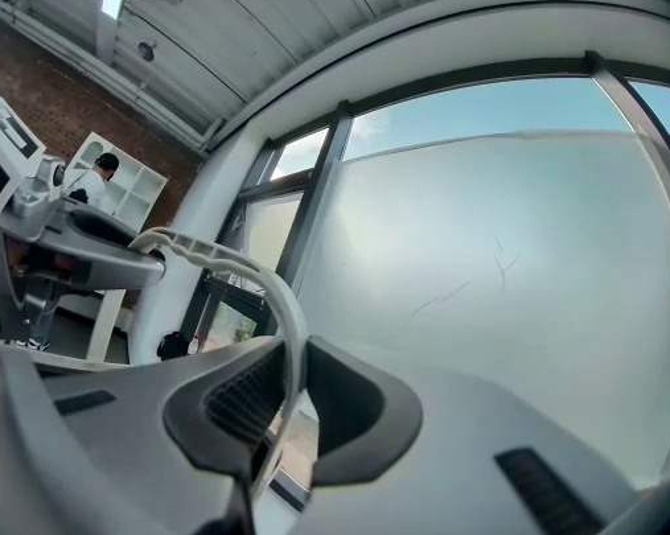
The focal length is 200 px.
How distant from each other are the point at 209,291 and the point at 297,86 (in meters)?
1.690

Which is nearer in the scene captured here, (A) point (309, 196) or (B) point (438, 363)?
(B) point (438, 363)

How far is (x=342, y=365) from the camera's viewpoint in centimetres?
8.1

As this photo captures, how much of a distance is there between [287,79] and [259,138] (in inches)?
25.69

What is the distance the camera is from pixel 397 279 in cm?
71.9

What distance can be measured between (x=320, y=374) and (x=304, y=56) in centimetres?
194.1

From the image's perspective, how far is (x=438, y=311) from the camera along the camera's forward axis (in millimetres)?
615

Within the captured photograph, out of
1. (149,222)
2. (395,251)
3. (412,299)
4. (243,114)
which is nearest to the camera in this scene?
(412,299)

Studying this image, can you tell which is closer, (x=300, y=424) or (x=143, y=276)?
(x=143, y=276)

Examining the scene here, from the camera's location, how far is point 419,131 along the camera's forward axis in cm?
86.7

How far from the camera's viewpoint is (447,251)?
2.142 feet

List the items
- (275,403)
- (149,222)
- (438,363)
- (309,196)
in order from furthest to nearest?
(149,222) > (309,196) > (438,363) > (275,403)

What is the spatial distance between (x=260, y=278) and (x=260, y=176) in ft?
6.110

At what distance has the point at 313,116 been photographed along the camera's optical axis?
1339mm

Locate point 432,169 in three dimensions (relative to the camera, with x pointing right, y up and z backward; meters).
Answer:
(0.428, 0.401, -0.763)

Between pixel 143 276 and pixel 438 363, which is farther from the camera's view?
pixel 438 363

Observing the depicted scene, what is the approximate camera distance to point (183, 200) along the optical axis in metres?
1.946

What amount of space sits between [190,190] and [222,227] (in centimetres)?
100.7

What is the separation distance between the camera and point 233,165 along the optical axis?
143.7 cm

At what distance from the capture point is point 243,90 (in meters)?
1.358

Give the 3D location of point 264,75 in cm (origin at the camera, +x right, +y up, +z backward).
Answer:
(-56.0, 168.4, -121.3)

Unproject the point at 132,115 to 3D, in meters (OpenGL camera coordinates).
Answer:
(-2.268, 1.702, -1.159)

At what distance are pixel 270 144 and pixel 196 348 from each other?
6.318ft
